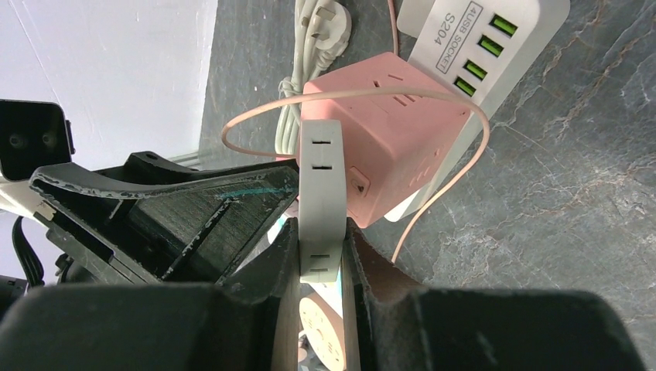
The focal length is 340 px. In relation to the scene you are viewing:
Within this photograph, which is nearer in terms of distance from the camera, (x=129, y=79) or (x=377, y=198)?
(x=377, y=198)

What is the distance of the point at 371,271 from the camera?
8.7 cm

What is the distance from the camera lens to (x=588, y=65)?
14.8 cm

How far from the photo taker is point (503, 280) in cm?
21.4

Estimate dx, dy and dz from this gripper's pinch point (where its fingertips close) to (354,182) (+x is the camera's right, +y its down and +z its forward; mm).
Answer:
(14, -19, 3)

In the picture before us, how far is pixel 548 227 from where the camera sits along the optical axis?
18.2 cm

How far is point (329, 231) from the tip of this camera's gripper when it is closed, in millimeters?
33

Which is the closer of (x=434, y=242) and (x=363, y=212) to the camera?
(x=363, y=212)

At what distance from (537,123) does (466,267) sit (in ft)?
0.365

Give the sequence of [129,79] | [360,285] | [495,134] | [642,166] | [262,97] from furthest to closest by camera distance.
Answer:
1. [129,79]
2. [262,97]
3. [495,134]
4. [642,166]
5. [360,285]

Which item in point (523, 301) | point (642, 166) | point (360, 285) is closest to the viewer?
point (523, 301)

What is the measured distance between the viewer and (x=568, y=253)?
17.7 centimetres

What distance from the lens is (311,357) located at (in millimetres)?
521

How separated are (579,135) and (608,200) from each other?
0.033m

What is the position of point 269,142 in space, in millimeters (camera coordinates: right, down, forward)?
(-78, -61, 460)

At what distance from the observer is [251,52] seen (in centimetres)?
43.3

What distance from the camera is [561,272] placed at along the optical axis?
0.182 m

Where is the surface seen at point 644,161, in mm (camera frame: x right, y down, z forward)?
(136, -11, 141)

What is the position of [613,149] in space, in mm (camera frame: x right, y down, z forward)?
(129, -17, 149)

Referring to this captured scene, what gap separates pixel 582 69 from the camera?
0.494ft

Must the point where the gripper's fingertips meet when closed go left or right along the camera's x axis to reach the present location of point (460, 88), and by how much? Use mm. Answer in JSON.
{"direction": "right", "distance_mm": 69}

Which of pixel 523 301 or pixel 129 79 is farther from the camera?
pixel 129 79

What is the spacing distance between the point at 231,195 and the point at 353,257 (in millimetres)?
87

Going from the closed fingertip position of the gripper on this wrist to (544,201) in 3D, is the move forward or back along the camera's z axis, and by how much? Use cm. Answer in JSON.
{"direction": "forward", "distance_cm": 3.0}

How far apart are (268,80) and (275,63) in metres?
0.032

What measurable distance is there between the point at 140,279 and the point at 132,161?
3.41 inches

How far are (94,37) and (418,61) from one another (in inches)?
20.36
